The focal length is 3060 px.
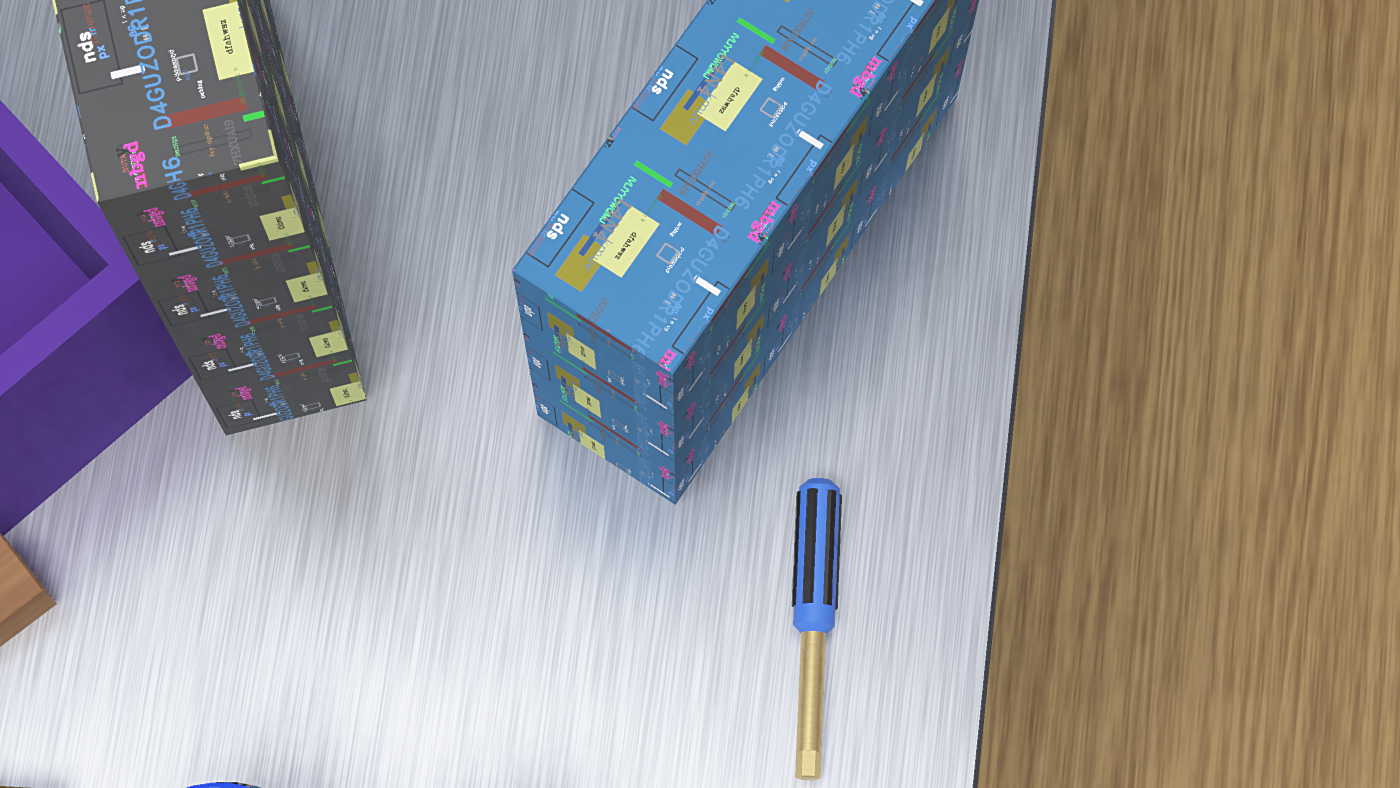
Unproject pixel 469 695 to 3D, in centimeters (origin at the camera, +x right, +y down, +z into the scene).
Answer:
(-8.7, 11.4, 115.9)

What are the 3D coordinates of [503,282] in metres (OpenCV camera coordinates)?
(-0.077, -0.044, 1.204)

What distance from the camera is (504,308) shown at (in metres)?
1.201

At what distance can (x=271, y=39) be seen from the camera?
1.143 metres

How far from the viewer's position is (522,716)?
3.795 ft

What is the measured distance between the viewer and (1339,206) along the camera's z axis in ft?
7.008

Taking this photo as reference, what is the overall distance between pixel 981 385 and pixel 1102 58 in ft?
3.332

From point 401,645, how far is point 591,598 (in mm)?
74

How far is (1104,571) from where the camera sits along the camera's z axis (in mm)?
2063

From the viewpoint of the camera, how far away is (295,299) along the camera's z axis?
1.057 m

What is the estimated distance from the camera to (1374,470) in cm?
208.3

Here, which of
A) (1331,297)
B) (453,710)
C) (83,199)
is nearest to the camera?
(83,199)

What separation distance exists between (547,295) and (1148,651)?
3.635 ft

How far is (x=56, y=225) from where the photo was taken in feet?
3.745

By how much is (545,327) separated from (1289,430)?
3.710 ft

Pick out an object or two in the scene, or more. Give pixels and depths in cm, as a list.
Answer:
- screwdriver (814, 609): 115.2 cm

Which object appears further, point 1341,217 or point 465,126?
point 1341,217

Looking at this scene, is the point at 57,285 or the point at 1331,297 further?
the point at 1331,297
